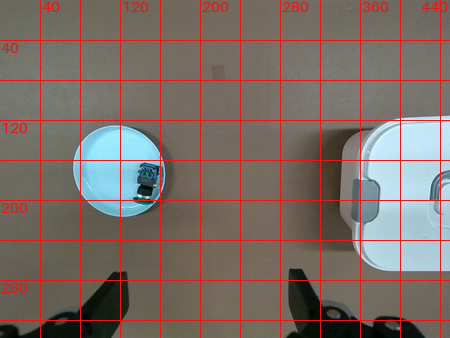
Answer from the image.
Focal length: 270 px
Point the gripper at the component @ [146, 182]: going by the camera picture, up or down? up
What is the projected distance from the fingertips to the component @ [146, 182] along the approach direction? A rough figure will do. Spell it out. thirty-six centimetres
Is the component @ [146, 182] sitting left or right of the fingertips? left
